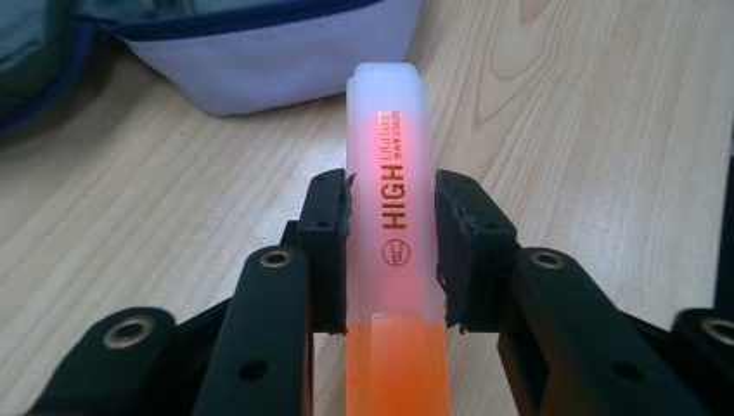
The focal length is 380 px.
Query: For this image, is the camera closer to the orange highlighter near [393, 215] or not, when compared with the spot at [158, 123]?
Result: Yep.
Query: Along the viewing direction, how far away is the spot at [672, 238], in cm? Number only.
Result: 14.0
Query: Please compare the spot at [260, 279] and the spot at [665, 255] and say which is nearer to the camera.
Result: spot at [260, 279]
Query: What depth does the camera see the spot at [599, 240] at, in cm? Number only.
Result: 13.9
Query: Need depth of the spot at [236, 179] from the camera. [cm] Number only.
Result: 14.3
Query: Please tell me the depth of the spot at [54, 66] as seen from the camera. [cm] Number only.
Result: 12.5
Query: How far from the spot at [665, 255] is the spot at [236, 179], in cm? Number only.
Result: 16.3
